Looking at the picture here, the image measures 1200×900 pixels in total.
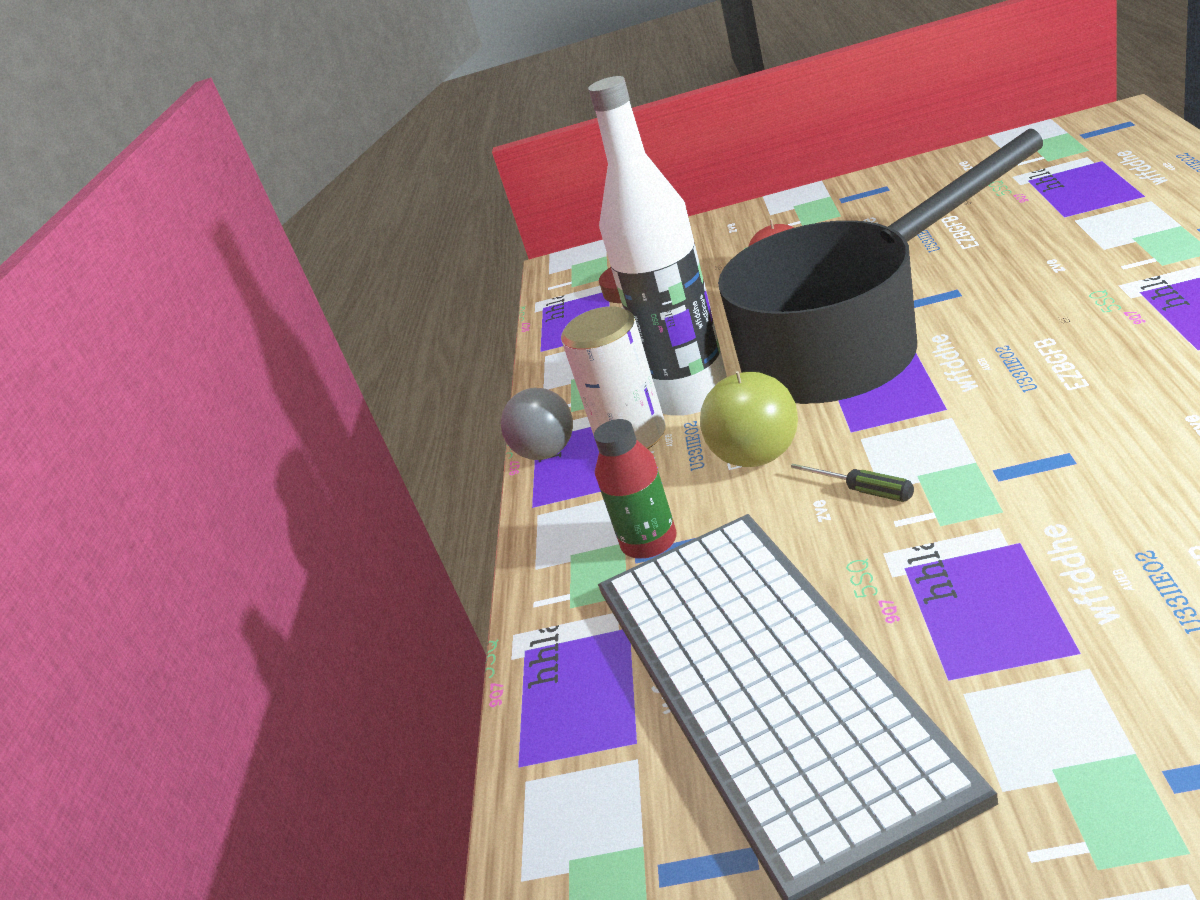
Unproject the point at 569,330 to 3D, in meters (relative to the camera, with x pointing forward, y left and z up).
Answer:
(0.915, 0.026, 0.103)

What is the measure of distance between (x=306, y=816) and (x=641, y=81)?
3.786 meters

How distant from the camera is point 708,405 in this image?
86.8 cm

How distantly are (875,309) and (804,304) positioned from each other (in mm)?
172

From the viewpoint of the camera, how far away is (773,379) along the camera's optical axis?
87.0cm

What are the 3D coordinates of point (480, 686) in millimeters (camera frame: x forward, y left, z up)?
(1725, 195, -385)

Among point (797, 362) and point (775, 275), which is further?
point (775, 275)

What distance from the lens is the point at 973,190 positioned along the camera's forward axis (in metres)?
0.971

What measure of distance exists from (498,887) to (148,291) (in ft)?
2.171

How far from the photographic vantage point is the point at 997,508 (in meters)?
0.772

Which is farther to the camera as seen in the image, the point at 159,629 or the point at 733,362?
the point at 733,362

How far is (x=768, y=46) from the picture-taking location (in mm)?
4228

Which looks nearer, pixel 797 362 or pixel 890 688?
pixel 890 688

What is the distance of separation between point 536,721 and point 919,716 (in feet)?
0.836

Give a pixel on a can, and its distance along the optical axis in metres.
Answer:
(613, 372), 0.901 metres

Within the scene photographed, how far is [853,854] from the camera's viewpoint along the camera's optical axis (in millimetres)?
568

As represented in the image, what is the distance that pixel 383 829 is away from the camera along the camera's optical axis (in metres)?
1.228

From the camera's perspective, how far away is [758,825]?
1.963ft

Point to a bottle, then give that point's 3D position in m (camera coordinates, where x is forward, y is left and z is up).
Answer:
(655, 260), at (0.895, -0.047, 0.160)
